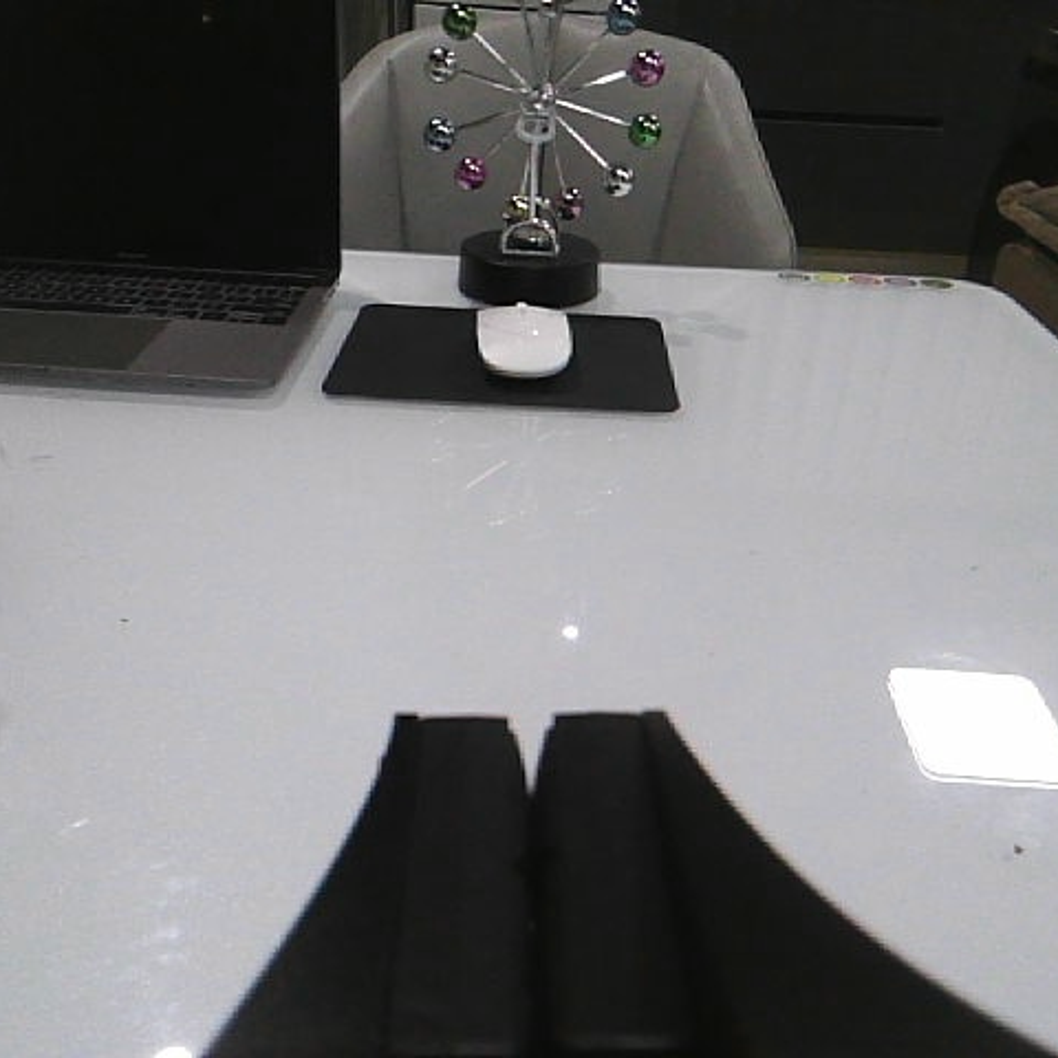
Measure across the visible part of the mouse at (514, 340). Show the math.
Actual span ≈ 5.6 cm
Endpoints: (477, 340), (569, 340)
Span in the image = 569 - 477 = 92 px
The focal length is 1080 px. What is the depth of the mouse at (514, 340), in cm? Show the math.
Distance from the camera = focal length × actual span / span in the image = 1080 × 5.6 / 92 = 65.7 cm
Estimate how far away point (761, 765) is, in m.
0.369
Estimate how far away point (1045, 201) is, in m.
1.537
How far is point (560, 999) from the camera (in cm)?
8.0
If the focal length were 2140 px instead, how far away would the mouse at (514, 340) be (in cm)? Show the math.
Distance from the camera = focal length × actual span / span in the image = 2140 × 5.6 / 92 = 130.3 cm
